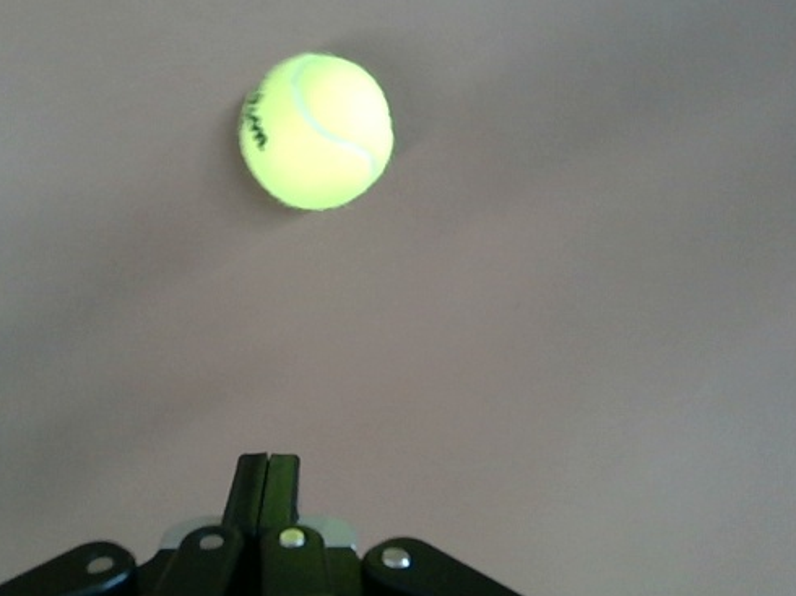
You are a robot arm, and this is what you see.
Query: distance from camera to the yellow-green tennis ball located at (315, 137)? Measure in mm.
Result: 260 mm.
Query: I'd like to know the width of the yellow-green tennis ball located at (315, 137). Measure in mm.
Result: 67 mm.
